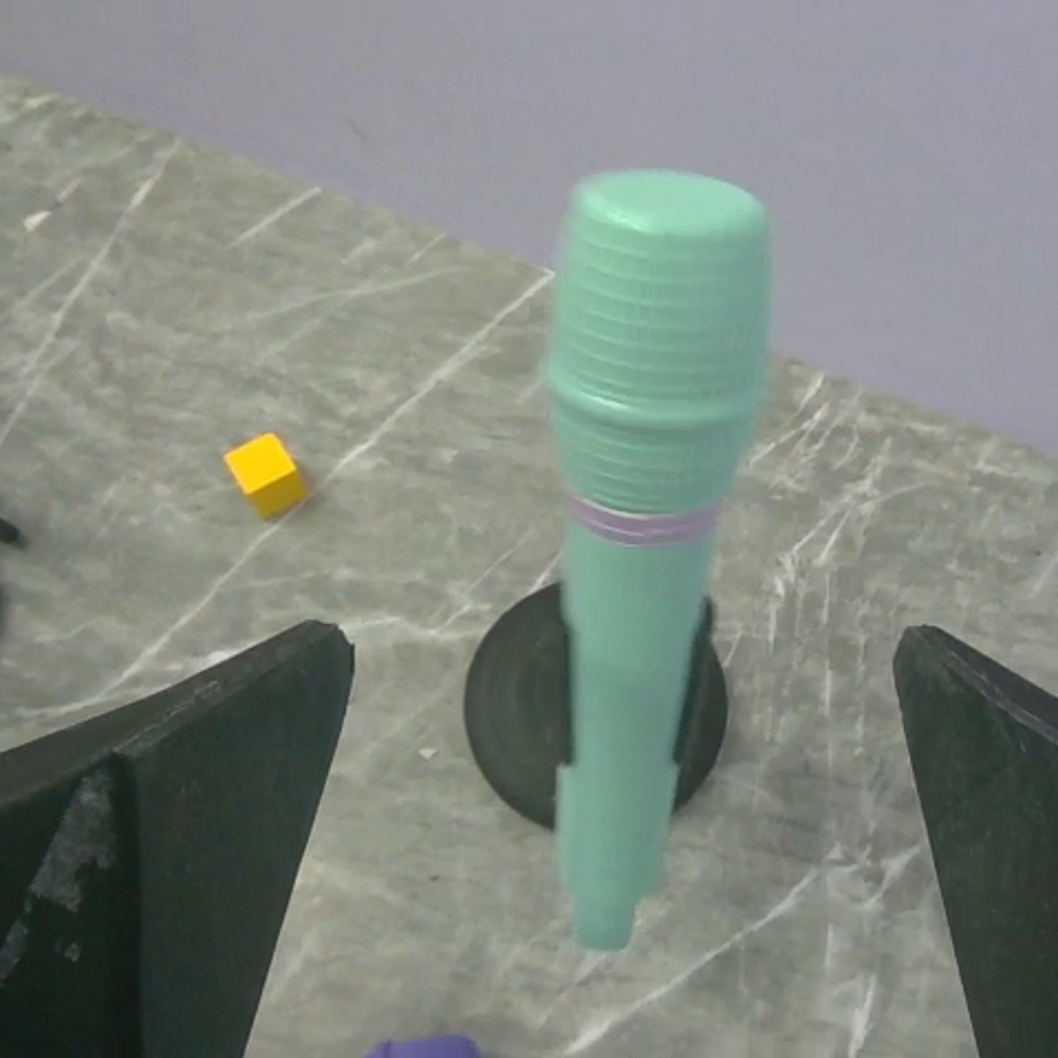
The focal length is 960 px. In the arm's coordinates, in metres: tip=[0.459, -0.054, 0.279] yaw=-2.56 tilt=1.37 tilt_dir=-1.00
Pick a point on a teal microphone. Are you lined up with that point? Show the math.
Teal microphone: at (644, 549)
Spot straight below the gripper: (594, 806)
Error right in the picture ≈ 0.007 m
Error up in the picture ≈ 0.037 m
Picture right, in the arm's axes = (cos(yaw), sin(yaw)) = (cos(-2.56), sin(-2.56)) = (-0.836, -0.549)
Picture up, in the arm's axes = (-sin(yaw), cos(yaw)) = (0.549, -0.836)
Move = error right × picture right + error up × picture up = 0.007 × (-0.836, -0.549) + 0.037 × (0.549, -0.836) = (0.014, -0.035) m
Target = tip + move = (0.459, -0.054) + (0.014, -0.035) = (0.473, -0.089) m
Length of the move = √(0.014² + (-0.035)²) = 0.038 m
Lined up (within 0.02 m)? 0.038 ≥ 0.02, so no
